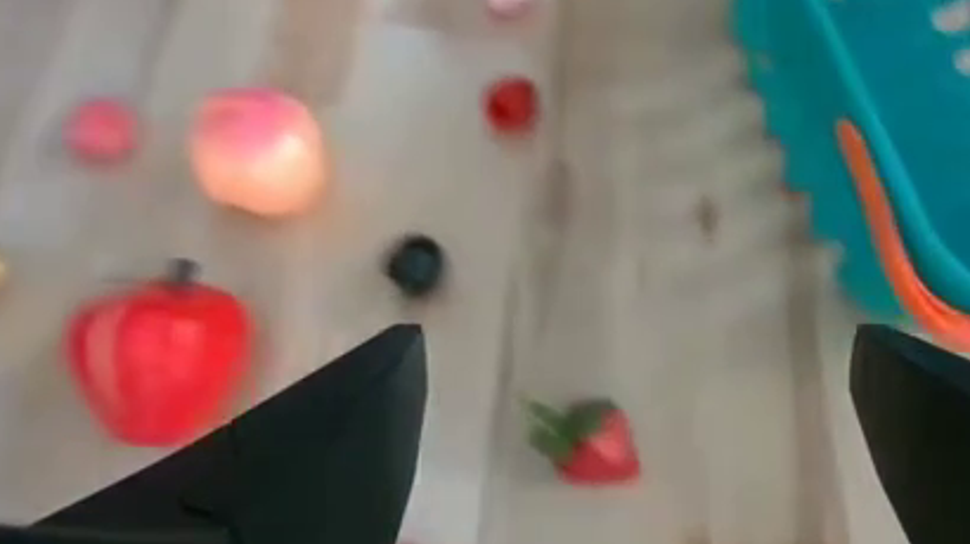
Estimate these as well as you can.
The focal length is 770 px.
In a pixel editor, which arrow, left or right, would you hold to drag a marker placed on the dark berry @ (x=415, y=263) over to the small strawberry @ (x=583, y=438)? Right.
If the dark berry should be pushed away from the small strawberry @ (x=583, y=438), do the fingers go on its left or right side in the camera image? Right.
